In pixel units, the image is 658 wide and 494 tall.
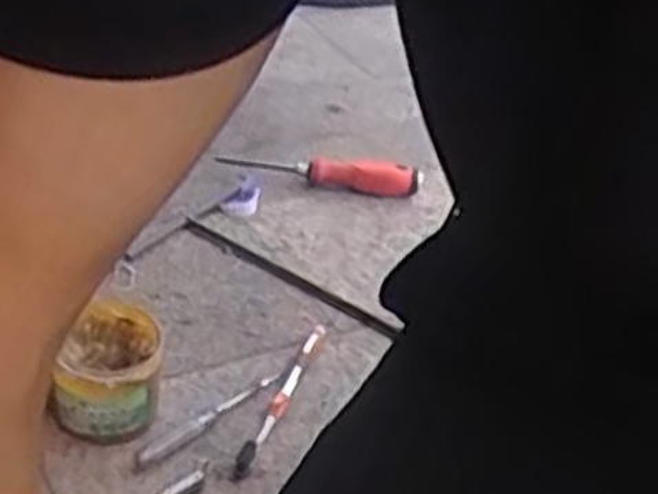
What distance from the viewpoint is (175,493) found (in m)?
0.75

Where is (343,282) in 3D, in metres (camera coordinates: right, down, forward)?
(0.013, 0.034, 1.002)

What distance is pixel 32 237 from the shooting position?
241mm

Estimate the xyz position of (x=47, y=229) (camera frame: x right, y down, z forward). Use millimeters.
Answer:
(-64, -4, 242)

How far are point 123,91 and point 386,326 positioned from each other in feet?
2.42

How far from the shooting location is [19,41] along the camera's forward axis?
0.23 metres

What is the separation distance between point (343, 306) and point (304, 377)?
0.12 meters

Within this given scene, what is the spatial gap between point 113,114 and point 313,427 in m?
0.62

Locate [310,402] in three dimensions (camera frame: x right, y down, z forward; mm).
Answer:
(-15, 124, 853)

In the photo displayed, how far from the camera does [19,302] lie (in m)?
0.24

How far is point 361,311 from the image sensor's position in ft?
3.19

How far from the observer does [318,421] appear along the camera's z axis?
843 mm

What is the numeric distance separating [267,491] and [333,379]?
0.14 meters

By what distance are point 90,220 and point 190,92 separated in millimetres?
38

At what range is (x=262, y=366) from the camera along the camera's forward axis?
880 millimetres

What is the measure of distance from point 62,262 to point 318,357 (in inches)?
25.88

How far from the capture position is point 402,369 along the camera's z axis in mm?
552

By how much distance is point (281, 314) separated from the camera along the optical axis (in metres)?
0.93
